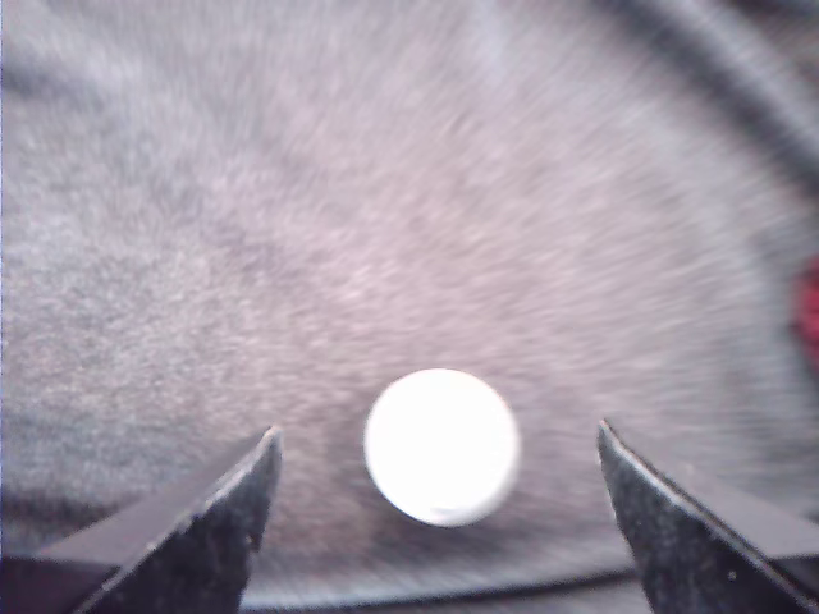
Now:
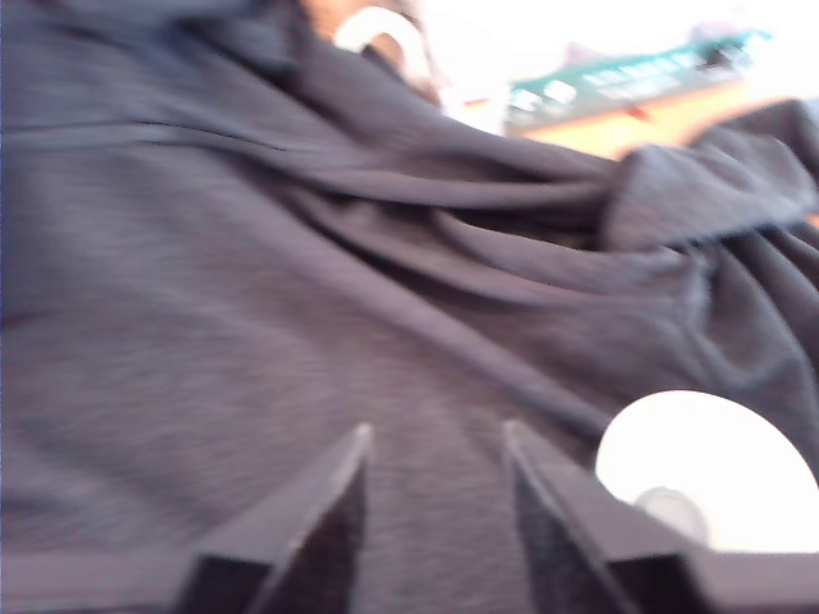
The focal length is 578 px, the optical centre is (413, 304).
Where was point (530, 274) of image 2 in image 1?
out of view
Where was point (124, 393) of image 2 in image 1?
out of view
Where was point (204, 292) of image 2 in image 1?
out of view
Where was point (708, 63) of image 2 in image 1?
out of view
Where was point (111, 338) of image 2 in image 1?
out of view
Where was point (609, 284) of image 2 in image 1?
out of view
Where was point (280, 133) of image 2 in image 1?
out of view
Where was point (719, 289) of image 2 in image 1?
out of view
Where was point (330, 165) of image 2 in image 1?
out of view
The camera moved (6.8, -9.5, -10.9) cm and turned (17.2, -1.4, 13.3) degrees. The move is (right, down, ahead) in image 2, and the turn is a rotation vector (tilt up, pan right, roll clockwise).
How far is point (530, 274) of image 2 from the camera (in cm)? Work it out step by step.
Same point in image 1: out of view, so can't triangulate
Depth by eye ~ 35.8 cm
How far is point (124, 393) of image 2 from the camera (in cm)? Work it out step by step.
Same point in image 1: out of view, so can't triangulate
Depth by eye ~ 33.5 cm
